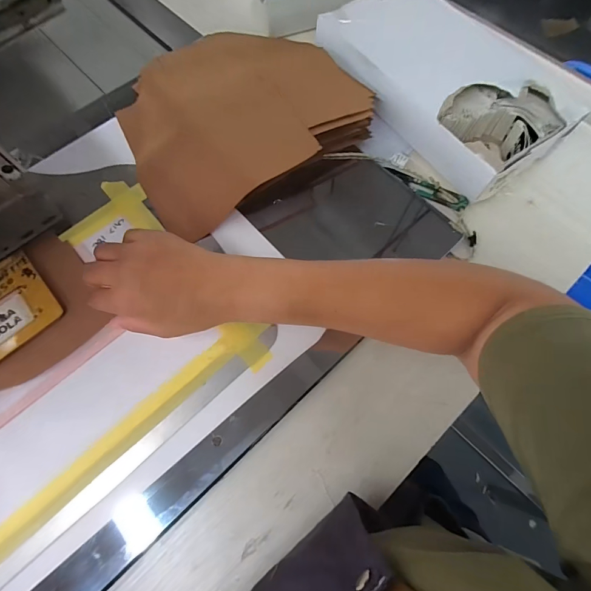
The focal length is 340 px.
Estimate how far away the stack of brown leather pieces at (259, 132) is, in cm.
40.6
